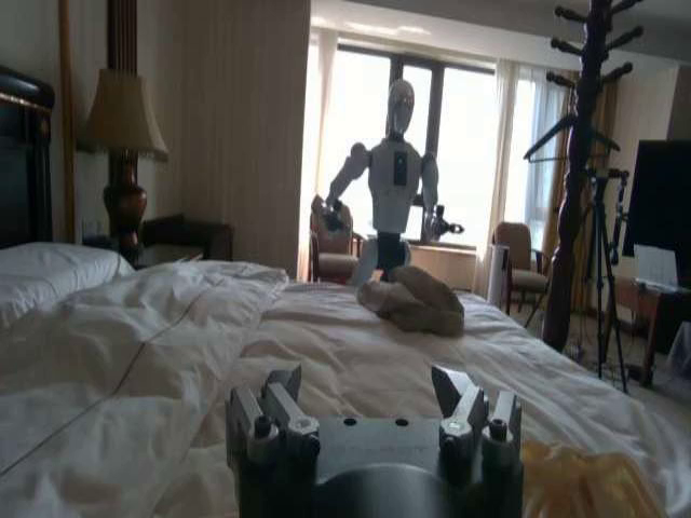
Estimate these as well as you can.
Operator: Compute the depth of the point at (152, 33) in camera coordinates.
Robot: I'd estimate 2.65 metres.
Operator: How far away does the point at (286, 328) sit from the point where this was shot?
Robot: I'd estimate 1.10 metres.
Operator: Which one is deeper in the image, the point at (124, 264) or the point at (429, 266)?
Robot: My answer is the point at (429, 266).
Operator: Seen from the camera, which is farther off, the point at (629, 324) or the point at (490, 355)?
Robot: The point at (629, 324) is the farther one.
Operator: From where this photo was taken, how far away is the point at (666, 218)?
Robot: 3.63 metres from the camera.
